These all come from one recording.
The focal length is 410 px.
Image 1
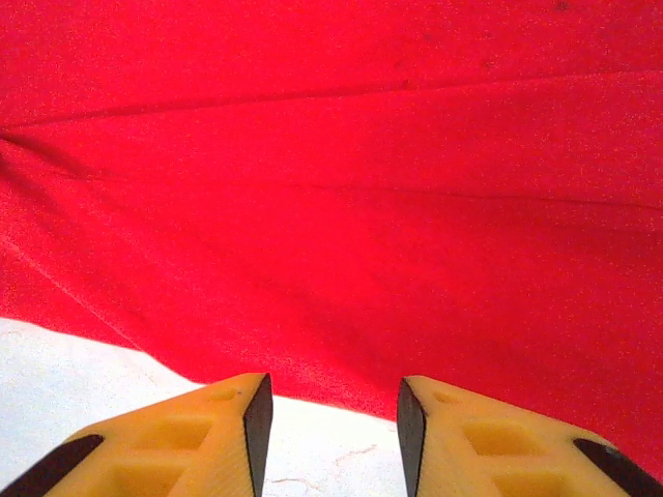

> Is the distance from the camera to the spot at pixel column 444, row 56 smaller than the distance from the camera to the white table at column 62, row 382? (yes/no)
yes
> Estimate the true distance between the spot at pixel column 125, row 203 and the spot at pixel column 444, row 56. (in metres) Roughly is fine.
approx. 0.15 metres
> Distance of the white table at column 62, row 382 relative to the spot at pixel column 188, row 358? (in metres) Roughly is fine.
approx. 0.09 metres
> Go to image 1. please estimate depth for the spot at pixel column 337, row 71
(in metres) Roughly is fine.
approx. 0.15 metres
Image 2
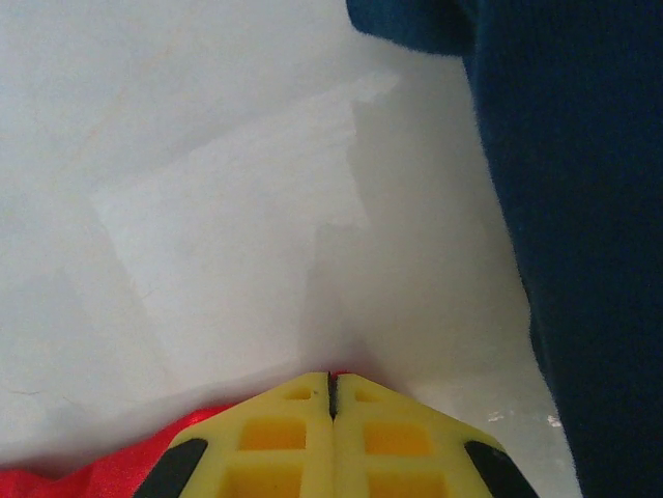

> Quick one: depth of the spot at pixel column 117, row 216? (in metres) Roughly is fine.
approx. 0.10 metres
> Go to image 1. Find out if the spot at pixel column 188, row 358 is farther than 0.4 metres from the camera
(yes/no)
no
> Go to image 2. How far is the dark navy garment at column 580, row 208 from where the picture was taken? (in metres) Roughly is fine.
approx. 0.05 metres
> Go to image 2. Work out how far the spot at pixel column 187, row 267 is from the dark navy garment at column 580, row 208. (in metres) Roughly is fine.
approx. 0.08 metres
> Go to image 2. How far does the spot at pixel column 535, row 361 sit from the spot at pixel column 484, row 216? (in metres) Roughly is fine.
approx. 0.03 metres
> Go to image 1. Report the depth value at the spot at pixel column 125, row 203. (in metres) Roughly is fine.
approx. 0.19 metres
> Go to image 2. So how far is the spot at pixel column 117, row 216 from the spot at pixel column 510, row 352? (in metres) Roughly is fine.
approx. 0.10 metres
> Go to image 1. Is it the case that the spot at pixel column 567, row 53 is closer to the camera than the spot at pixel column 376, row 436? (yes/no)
yes
